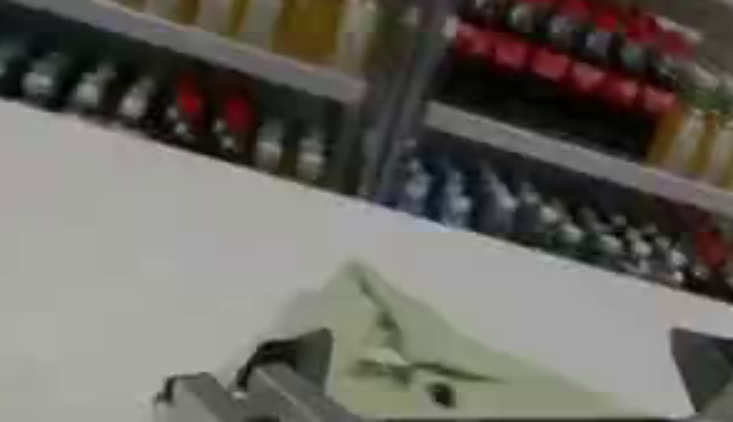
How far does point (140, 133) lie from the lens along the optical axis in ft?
4.311

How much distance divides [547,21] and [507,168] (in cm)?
35.5

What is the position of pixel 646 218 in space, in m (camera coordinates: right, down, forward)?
(0.580, 0.016, 1.651)

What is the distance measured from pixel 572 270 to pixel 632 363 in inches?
5.14

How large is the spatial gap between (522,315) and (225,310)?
0.207 m

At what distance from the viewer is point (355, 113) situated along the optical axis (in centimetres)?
133.9

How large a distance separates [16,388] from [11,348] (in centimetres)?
2.6

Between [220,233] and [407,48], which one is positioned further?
[407,48]

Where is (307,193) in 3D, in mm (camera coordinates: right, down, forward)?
(-41, -14, 621)

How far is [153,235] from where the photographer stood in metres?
0.486

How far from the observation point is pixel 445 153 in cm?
159.6

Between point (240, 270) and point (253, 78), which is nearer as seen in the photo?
point (240, 270)

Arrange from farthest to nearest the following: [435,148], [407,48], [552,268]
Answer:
[435,148], [407,48], [552,268]

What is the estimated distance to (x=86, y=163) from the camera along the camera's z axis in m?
0.544

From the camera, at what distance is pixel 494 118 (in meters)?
1.353

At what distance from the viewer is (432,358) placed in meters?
0.452

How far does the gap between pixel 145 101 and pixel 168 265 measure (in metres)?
0.951

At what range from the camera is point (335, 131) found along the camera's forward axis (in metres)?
1.479

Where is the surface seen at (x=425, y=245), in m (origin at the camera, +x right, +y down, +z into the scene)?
(0.044, 0.025, 0.604)

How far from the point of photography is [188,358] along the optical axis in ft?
1.279

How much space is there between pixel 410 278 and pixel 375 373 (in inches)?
5.11

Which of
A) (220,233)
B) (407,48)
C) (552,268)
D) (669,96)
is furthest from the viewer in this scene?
(669,96)

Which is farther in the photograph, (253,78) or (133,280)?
(253,78)
